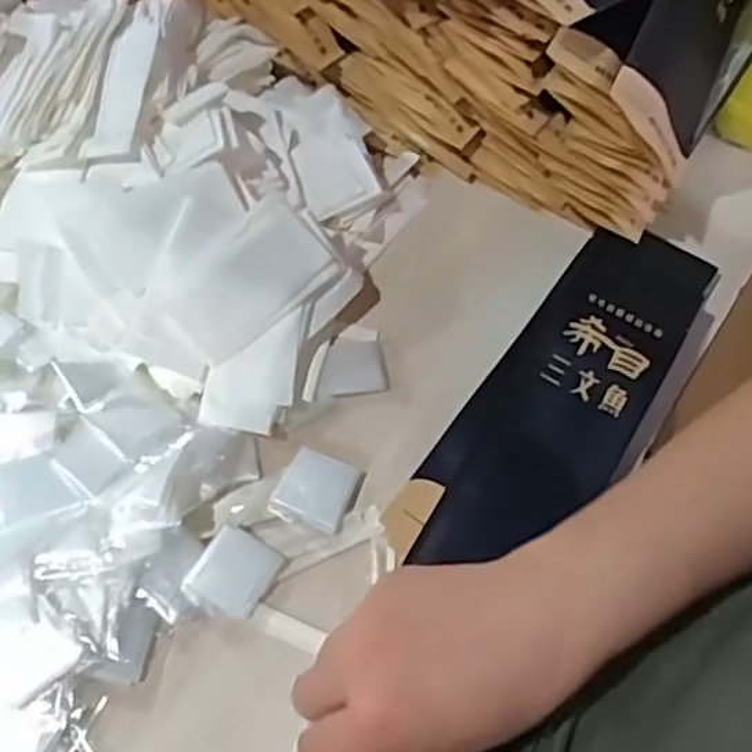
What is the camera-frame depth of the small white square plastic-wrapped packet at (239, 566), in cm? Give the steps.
Opposite edges: (257, 537), (206, 610)
True size across the view ≈ 4.7 cm
Size in pixels = √((257 − 206)² + (610 − 537)²) = 89 px
Focal length ≈ 780 px
Depth = focal length × true size / size in pixels = 780 × 4.7 / 89 = 41.2 cm
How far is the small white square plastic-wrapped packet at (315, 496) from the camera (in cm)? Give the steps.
Opposite edges: (280, 477), (348, 506)
True size across the view ≈ 4.2 cm
Size in pixels = √((348 − 280)² + (506 − 477)²) = 74 px
Depth = focal length × true size / size in pixels = 780 × 4.2 / 74 = 44.3 cm
